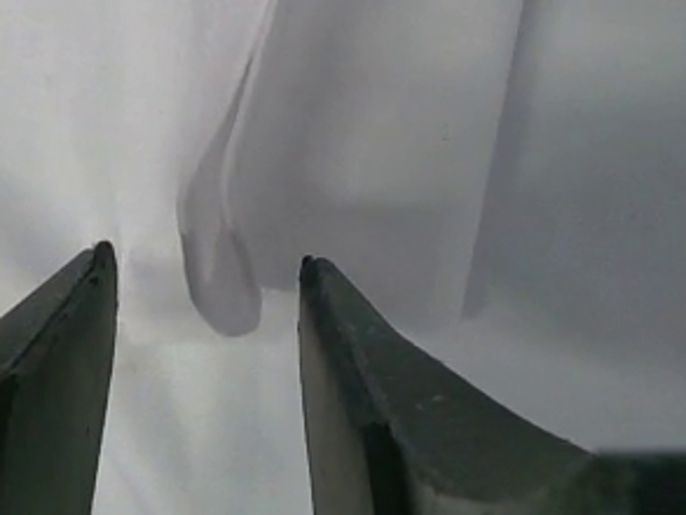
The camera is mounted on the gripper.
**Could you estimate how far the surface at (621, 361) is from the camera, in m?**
0.171m or so.

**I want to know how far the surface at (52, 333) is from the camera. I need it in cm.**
It's 10.5cm away.

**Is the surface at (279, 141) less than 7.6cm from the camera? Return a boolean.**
False

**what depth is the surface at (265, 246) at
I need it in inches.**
6.2in from the camera.

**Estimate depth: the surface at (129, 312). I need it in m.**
It's 0.172m away.

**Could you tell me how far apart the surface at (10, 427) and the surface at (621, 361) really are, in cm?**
Estimated: 11.9cm.

